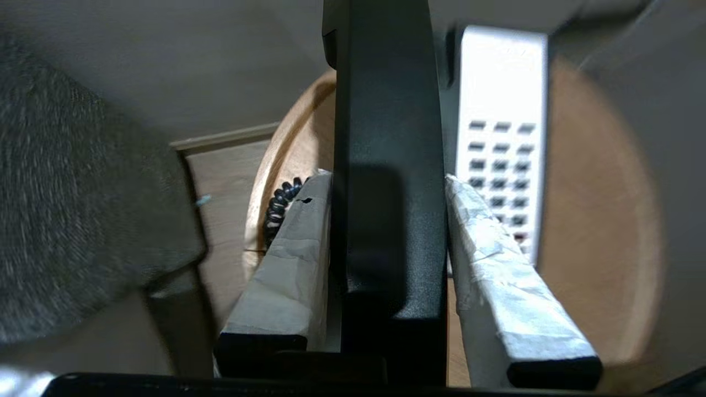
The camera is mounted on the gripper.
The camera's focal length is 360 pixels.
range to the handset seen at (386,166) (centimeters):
10.2
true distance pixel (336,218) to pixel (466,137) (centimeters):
22.2
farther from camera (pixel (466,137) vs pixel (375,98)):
pixel (466,137)
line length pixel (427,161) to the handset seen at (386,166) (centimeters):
1.2
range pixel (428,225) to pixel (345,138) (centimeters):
3.5
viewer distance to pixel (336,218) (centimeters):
10.0
